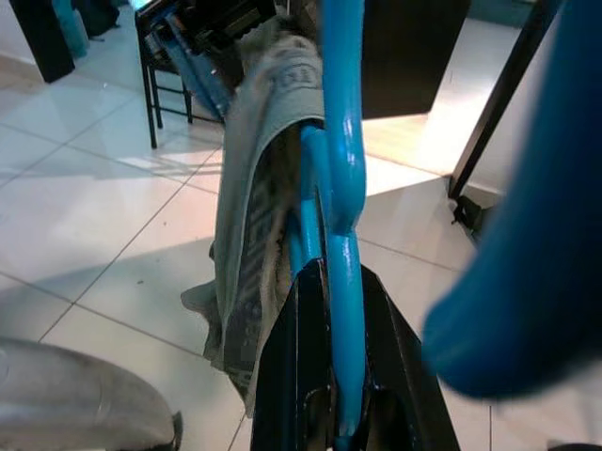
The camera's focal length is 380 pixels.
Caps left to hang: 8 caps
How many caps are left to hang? 8 caps
In three-dimensional space, how far apart are the surface at x=293, y=349 and the blue bar at x=343, y=189 (centimetres)? Tell me briefly. About 3.1 cm apart.
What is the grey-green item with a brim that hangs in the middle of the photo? It appears to be a fabric cap.
Compared with the surface at x=113, y=396, is the surface at x=334, y=318 farther from the camera? Answer yes or no. no
How far off is the blue bar at x=343, y=189 from whoever took this picture (centimetres)? Tell me briefly. 6.4 cm or so.
Do you think the surface at x=106, y=320 or the surface at x=293, y=349 is closer to the camera? Tell me briefly. The surface at x=293, y=349 is nearer.
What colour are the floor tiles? The floor tiles are white.
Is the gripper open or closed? It looks closed.
